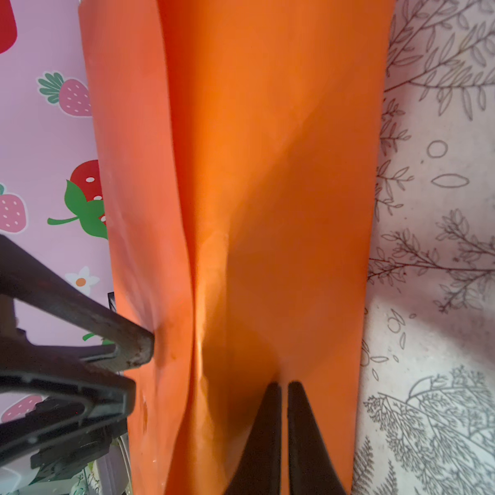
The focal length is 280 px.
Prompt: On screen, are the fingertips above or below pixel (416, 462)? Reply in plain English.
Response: The fingertips appear above pixel (416, 462) in the image.

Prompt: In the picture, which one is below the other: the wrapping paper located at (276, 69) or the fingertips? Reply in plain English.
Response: In the picture, the fingertips are below the wrapping paper located at (276, 69).

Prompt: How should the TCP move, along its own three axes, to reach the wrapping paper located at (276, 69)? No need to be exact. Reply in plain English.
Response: Approximately 0.00m to the left, 0.09m up and 0.01m forward.

